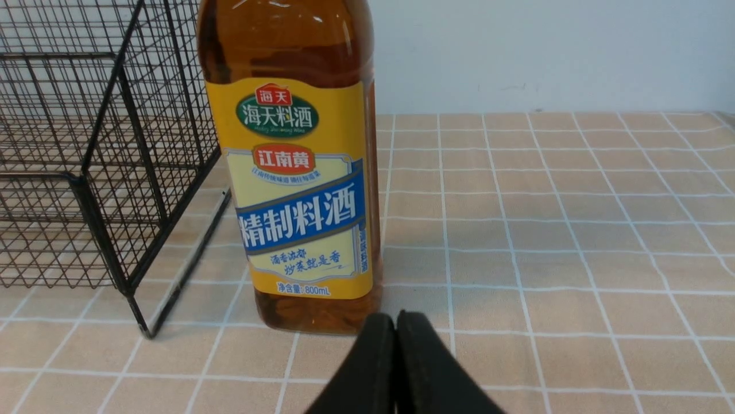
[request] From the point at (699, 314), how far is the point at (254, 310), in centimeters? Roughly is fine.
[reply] 29 cm or so.
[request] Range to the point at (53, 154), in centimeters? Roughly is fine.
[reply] I'd estimate 54 cm.
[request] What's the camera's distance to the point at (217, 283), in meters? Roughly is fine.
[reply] About 0.37 m from the camera.
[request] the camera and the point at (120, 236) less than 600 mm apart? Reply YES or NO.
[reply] YES
